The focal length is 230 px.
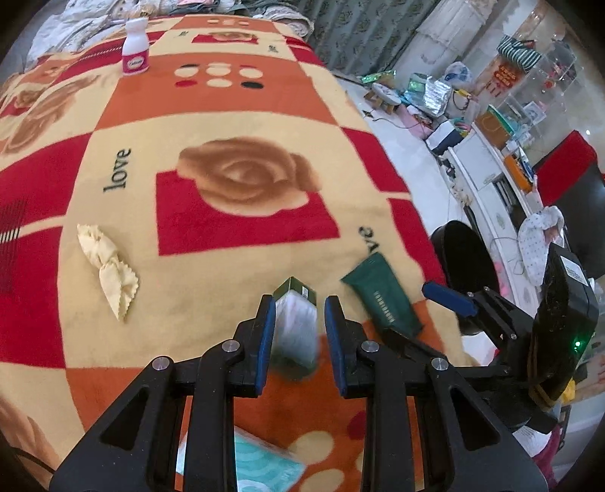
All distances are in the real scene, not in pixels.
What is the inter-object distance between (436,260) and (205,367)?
0.916ft

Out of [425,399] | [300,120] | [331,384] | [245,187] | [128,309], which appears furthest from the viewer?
[300,120]

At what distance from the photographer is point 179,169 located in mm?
191

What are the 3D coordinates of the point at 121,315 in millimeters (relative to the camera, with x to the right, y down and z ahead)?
(-126, 48, 125)

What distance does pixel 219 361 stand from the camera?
0.069m

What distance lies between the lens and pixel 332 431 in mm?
139

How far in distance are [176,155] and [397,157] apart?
4.602ft

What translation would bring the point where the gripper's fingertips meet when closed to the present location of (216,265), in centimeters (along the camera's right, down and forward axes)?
(-6.3, -2.1, 3.8)

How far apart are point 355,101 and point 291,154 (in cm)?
164.0

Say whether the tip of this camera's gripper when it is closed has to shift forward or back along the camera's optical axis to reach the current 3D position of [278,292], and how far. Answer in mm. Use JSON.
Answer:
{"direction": "forward", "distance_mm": 26}

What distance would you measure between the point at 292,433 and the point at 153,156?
27.3cm

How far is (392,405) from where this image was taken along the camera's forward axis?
0.050 metres

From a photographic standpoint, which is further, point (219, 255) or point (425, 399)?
point (219, 255)

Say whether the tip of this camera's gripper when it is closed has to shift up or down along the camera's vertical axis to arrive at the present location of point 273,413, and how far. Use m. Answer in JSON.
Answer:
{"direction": "down", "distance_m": 0.083}

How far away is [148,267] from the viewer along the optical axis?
148mm

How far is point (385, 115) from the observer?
1540 millimetres

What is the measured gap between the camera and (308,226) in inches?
8.31

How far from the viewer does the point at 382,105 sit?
154.2cm

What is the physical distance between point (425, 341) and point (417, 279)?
0.222 feet

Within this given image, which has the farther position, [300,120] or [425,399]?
[300,120]

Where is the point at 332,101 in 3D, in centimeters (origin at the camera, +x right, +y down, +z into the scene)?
(5.6, -24.7, 33.9)

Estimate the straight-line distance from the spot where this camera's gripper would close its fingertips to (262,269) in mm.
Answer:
59

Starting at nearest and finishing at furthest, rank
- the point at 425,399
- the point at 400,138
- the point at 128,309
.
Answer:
the point at 425,399
the point at 128,309
the point at 400,138

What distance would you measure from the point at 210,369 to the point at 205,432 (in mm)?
25

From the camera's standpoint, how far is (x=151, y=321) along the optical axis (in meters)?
0.134

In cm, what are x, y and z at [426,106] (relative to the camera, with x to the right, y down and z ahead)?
(105.9, -117.9, 147.3)

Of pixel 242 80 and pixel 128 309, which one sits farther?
pixel 242 80
